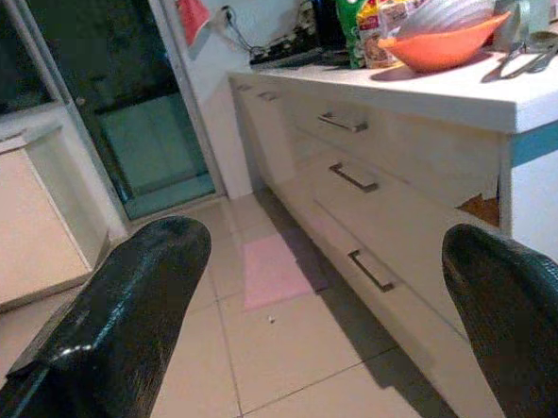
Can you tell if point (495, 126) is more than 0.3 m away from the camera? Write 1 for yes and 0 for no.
1
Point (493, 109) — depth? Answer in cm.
around 39.9 cm
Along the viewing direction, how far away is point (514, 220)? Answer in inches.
around 17.7 in
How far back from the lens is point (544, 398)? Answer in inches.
around 2.5 in
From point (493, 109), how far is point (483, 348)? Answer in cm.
around 39.0 cm
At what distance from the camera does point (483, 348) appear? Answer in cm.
around 8.2 cm
